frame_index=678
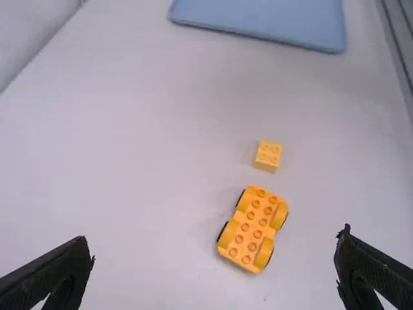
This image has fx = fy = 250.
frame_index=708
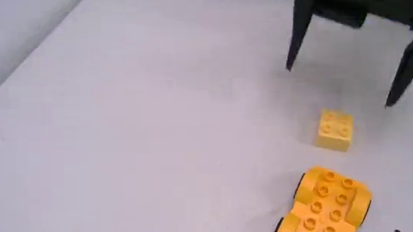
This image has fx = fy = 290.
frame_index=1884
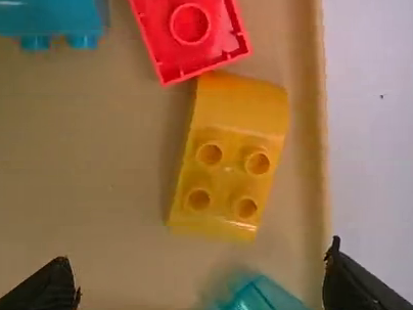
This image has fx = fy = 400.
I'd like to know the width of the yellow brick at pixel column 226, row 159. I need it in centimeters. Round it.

3 centimetres

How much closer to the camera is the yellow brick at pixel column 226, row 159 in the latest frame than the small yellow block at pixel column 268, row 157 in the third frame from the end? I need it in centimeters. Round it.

21 centimetres

